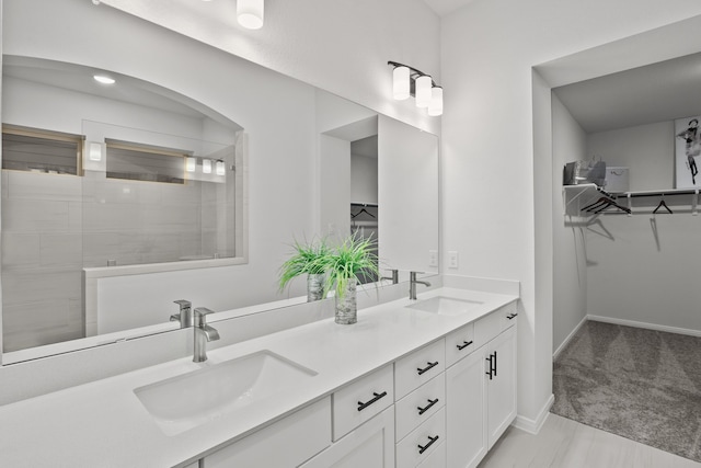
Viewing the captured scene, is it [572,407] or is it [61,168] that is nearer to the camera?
[61,168]

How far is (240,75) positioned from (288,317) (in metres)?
1.03

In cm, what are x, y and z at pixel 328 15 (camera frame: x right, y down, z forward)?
(-11, -110, 177)

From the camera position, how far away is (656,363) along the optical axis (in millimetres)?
3246

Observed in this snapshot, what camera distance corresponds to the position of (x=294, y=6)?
5.26ft

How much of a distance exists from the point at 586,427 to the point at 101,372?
106 inches

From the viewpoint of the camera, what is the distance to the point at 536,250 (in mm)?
2211

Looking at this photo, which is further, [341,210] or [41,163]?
[341,210]

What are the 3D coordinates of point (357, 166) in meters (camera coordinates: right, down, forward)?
(0.04, -0.37, 1.92)

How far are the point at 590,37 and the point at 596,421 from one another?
2.37 m

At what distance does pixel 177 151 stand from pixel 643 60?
2581 millimetres

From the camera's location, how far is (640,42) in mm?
1872

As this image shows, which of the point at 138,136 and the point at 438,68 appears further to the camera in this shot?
the point at 438,68

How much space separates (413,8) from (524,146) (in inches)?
46.2

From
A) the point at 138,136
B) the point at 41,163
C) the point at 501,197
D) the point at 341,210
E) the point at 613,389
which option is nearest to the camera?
the point at 41,163

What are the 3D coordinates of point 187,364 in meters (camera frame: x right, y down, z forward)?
(-0.53, 0.43, 1.15)

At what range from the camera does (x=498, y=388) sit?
200cm

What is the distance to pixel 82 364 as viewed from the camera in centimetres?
101

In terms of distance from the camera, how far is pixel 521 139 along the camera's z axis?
2.22 meters

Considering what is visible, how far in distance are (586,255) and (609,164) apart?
1213mm

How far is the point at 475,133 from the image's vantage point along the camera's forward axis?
2.42 meters

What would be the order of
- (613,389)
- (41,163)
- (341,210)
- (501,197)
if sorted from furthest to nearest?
(613,389)
(501,197)
(341,210)
(41,163)

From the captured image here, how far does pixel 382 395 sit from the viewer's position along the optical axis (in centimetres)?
116
